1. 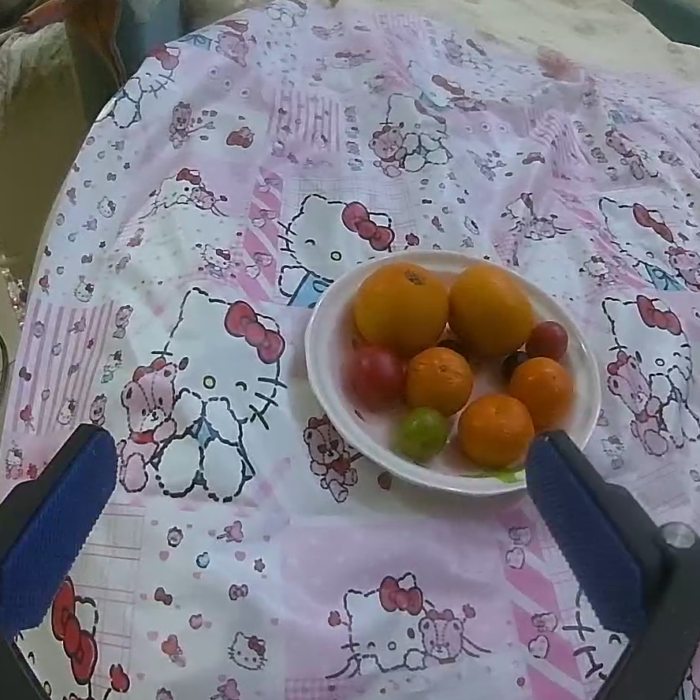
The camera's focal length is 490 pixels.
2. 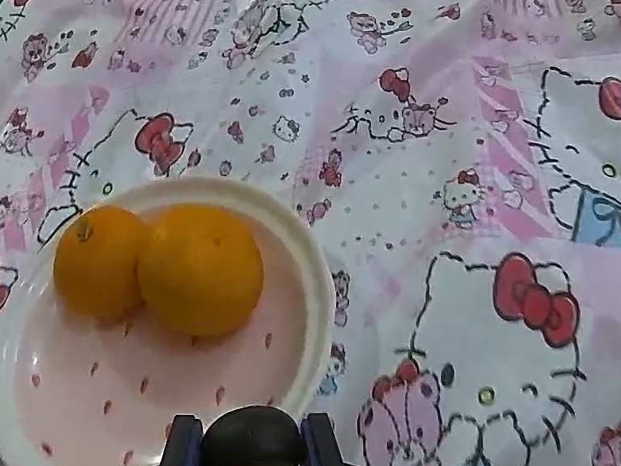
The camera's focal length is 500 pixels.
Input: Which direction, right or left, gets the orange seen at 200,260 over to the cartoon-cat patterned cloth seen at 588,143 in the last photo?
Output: right
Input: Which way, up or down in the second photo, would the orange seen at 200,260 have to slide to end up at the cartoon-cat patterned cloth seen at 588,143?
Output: up
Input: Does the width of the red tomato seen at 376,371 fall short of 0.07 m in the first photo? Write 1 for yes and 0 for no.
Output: 1
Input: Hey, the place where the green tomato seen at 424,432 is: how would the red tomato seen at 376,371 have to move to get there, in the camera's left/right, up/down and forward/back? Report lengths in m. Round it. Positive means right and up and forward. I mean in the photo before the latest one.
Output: (0.02, -0.03, -0.03)
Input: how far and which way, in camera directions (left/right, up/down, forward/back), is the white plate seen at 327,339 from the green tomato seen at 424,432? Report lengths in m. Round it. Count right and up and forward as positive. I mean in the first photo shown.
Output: (-0.05, 0.05, 0.05)
